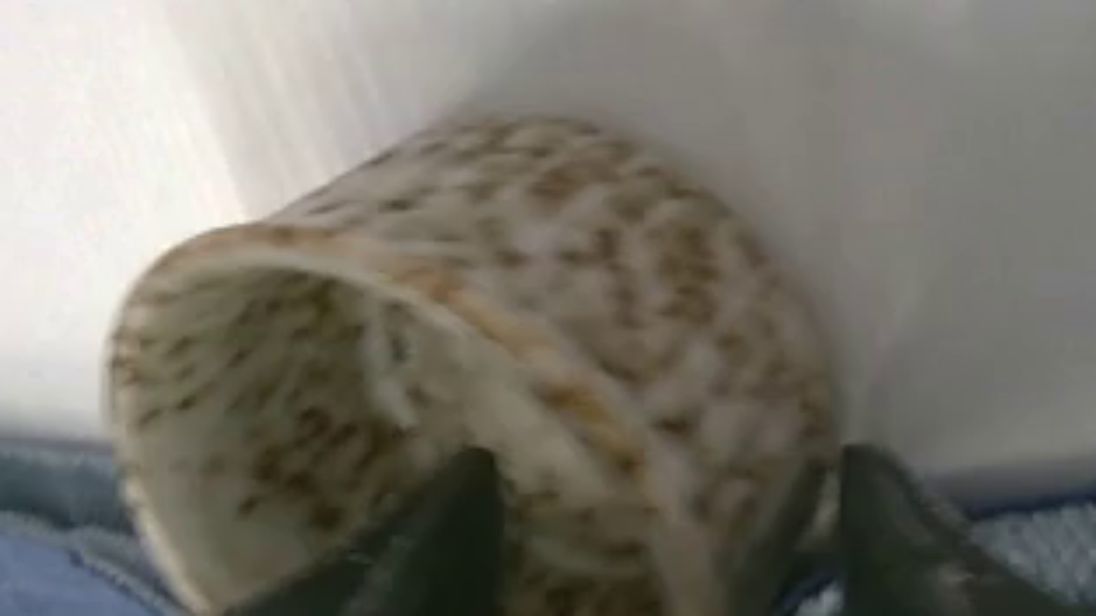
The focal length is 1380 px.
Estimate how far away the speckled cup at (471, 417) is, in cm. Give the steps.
True size ≈ 5.7 cm
Edge pixels: (213, 231), (741, 612)
Size in pixels = √((741 − 213)² + (612 − 231)²) = 651 px
Distance from the camera = focal length × true size ÷ size in pixels = 1380 × 5.7 ÷ 651 = 12.1 cm
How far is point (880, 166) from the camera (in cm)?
12.7
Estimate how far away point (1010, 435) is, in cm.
13.6
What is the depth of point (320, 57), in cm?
15.3
